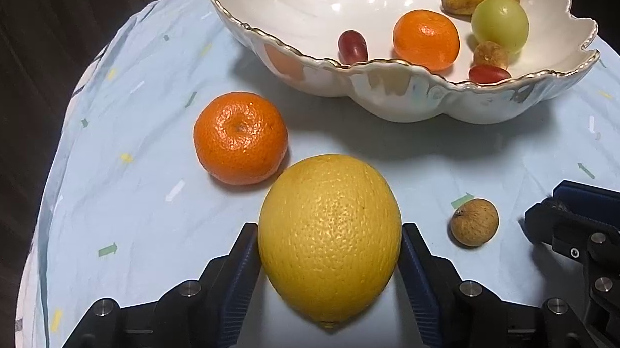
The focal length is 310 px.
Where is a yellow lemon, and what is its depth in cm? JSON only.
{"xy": [328, 230], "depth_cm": 9.2}
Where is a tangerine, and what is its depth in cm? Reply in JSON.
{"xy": [239, 132], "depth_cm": 13.8}
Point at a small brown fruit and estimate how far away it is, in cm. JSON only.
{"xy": [473, 223], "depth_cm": 12.5}
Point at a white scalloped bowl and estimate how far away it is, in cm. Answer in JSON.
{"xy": [286, 5], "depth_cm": 24.2}
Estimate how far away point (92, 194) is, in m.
0.150
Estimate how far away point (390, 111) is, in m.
0.140
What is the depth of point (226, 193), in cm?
15.4
